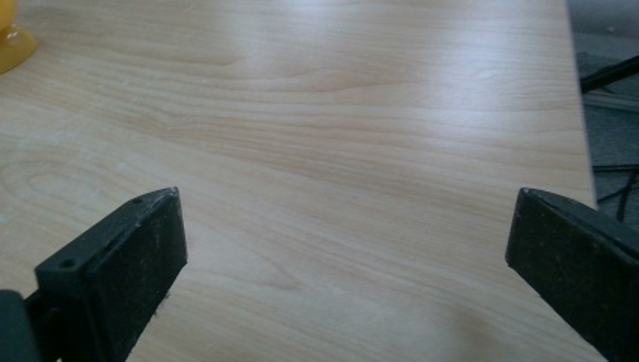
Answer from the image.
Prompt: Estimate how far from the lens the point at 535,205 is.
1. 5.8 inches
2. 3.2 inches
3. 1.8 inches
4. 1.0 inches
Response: 2.

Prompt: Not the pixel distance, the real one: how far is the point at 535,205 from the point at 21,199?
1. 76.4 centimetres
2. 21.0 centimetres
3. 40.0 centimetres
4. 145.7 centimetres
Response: 2.

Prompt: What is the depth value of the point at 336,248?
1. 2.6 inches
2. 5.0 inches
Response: 2.

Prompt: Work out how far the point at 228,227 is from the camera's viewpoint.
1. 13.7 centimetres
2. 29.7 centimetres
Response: 1.

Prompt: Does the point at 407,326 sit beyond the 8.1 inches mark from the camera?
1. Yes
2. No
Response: 2.

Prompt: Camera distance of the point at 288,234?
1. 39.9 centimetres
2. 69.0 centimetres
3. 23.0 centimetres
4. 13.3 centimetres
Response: 4.

